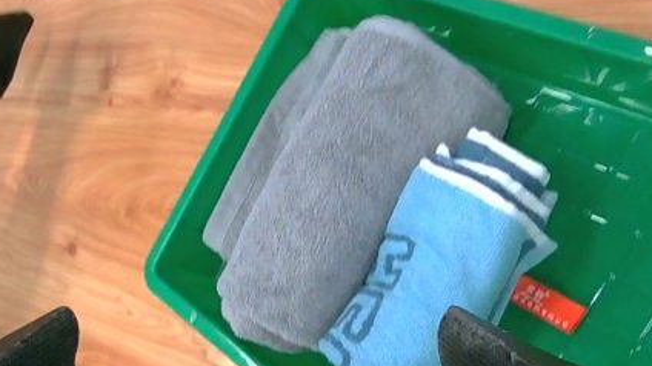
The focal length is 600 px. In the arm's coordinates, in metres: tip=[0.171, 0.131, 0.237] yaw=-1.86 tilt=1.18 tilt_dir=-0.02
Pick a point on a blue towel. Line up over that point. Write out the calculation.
Blue towel: at (457, 239)
Spot straight below the gripper: (479, 361)
Gap right in the picture ≈ 0.011 m, ignoring height (the point only appears left of the landing spot because of the viewpoint)
Gap up in the picture ≈ 0.053 m
Picture right, in the arm's axes = (cos(yaw), sin(yaw)) = (cos(-1.86), sin(-1.86)) = (-0.285, -0.958)
Picture up, in the arm's axes = (-sin(yaw), cos(yaw)) = (0.958, -0.285)
Move = gap right × picture right + gap up × picture up = 0.011 × (-0.285, -0.958) + 0.053 × (0.958, -0.285) = (0.048, -0.026) m
Goal = tip + move = (0.171, 0.131) + (0.048, -0.026) = (0.219, 0.105) m
Distance to move = √(0.048² + (-0.026)²) = 0.055 m
Lined up already (within 0.02 m)? 0.055 ≥ 0.02, so no
